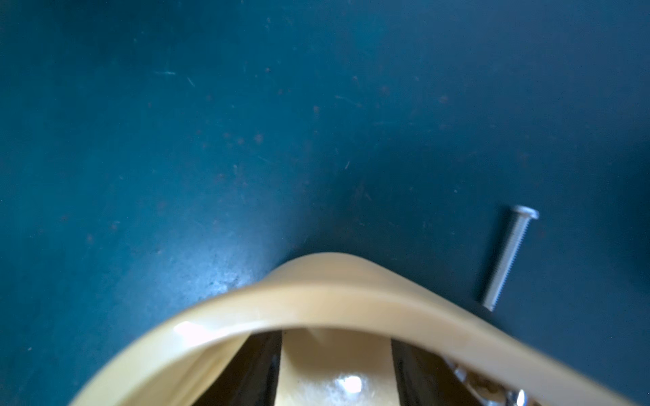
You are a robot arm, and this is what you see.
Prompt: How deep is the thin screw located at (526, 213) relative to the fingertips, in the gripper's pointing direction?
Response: 2.4 cm more.

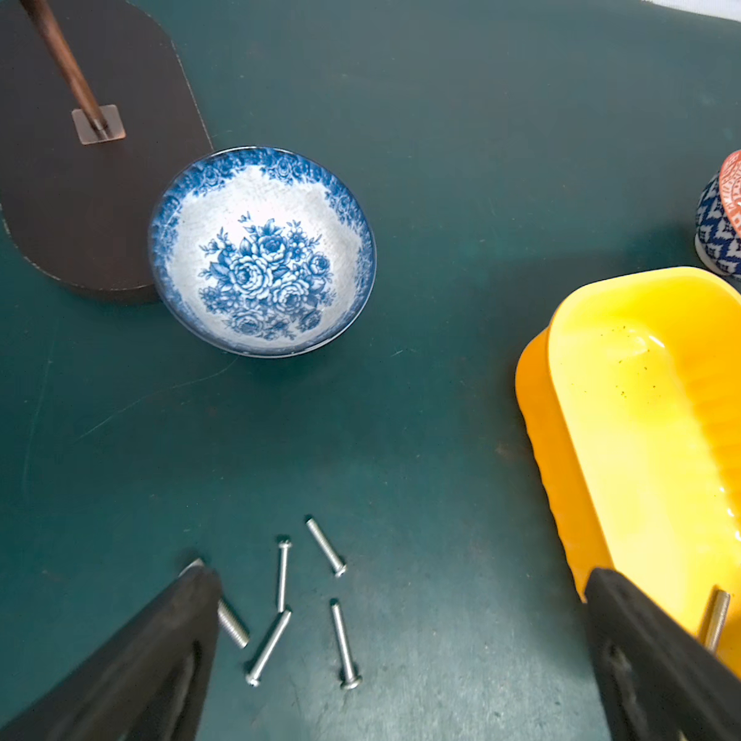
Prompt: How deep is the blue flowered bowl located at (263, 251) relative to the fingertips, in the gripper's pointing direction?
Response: 20.2 cm more.

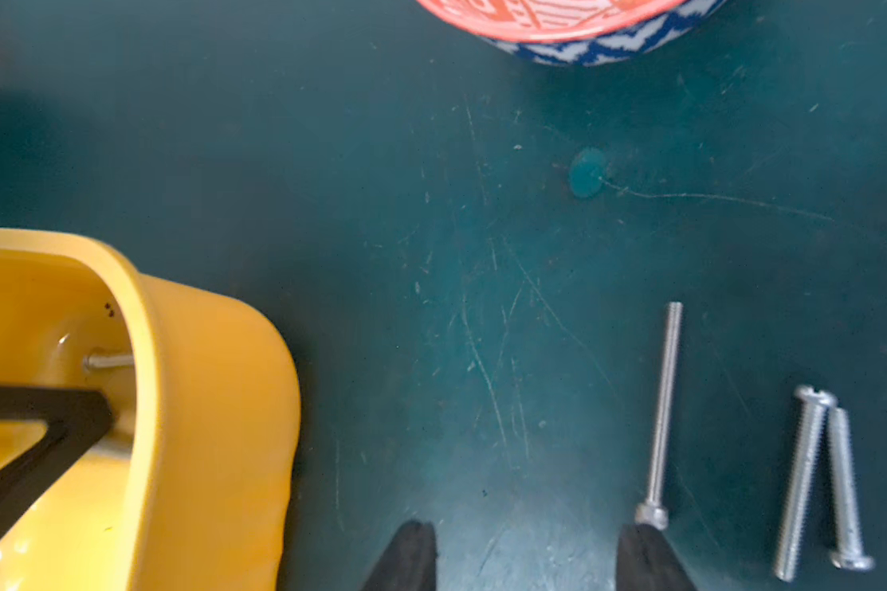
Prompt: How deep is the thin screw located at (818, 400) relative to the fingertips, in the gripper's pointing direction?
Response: 4.4 cm more.

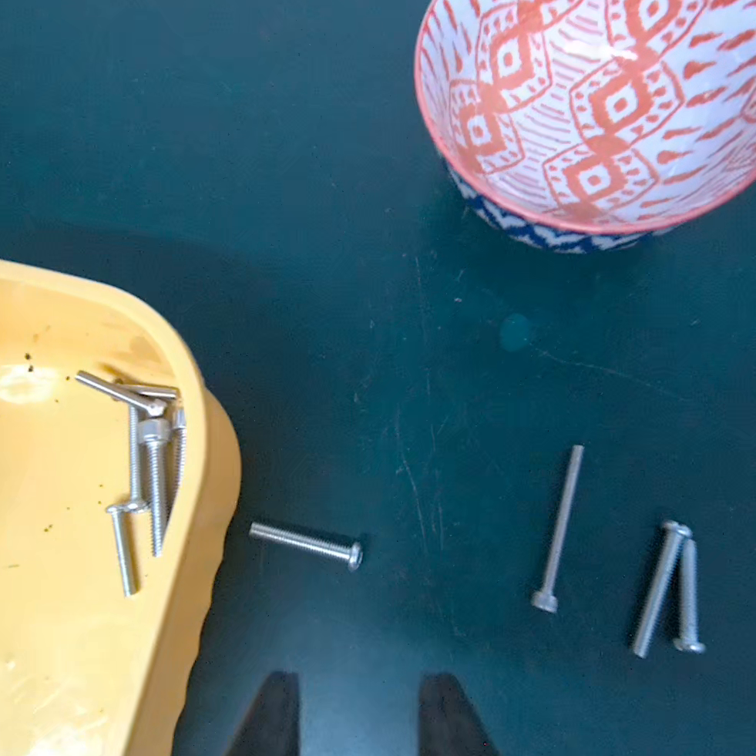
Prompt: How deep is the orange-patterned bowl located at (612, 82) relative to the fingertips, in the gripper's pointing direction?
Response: 18.2 cm more.

